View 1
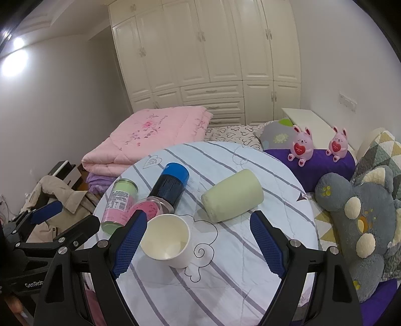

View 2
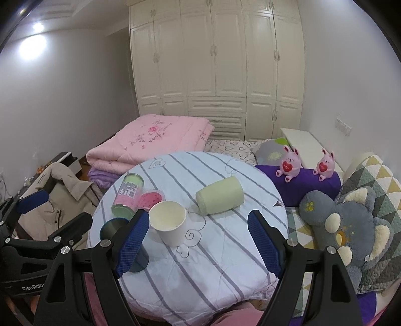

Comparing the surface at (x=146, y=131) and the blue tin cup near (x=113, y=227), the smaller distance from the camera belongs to the blue tin cup near (x=113, y=227).
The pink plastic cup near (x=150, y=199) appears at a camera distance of 37 cm.
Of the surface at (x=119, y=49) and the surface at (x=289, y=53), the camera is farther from the surface at (x=119, y=49).
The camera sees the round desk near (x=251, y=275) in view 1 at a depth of 20 cm.
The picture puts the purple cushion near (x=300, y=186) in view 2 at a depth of 65 cm.
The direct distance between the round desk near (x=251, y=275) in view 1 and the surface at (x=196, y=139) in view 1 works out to 98 cm.
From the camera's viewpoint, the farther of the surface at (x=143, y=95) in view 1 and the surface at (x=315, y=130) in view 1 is the surface at (x=143, y=95) in view 1.
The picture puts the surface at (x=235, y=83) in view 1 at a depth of 163 cm.
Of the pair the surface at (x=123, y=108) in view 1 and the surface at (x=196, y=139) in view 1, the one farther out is the surface at (x=123, y=108) in view 1.
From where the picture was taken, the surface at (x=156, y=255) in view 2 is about 29 cm away.
